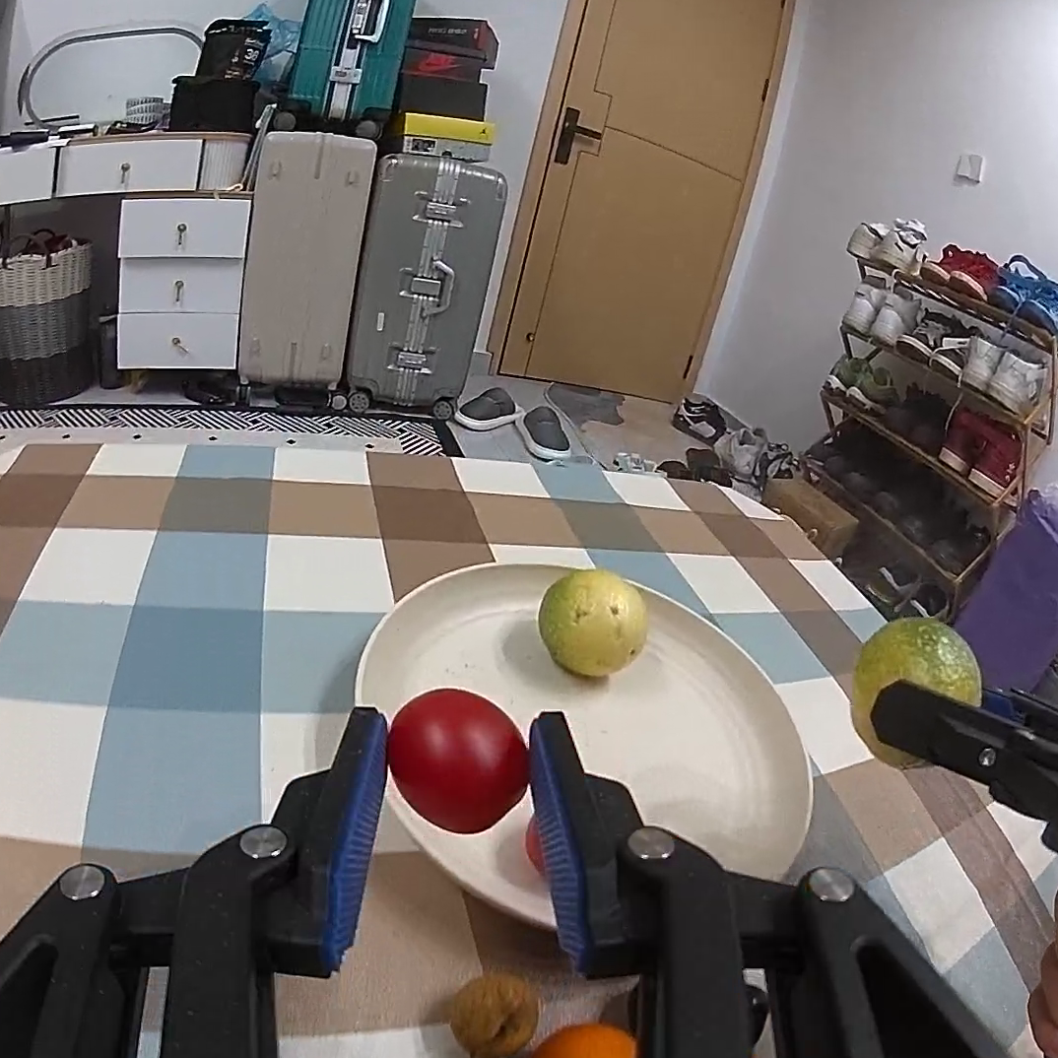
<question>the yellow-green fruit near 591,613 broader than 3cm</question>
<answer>Yep</answer>
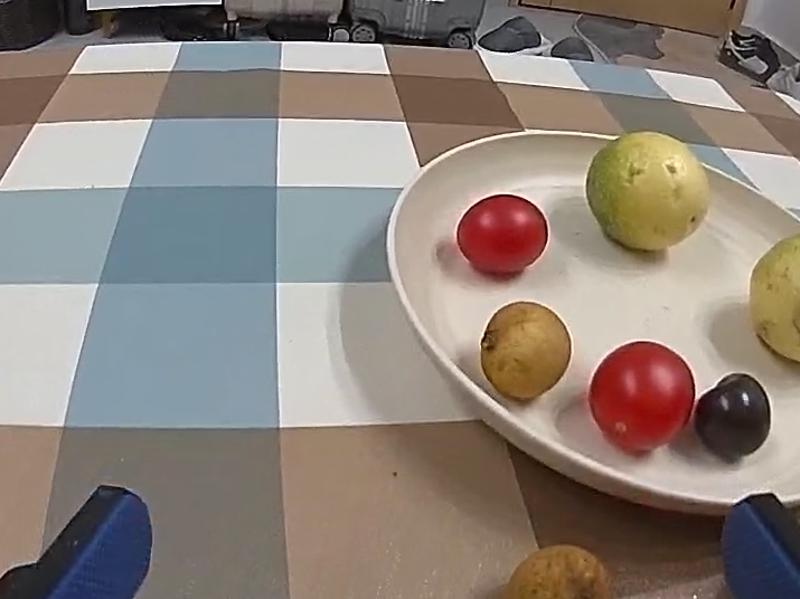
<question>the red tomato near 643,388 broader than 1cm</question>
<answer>Yep</answer>
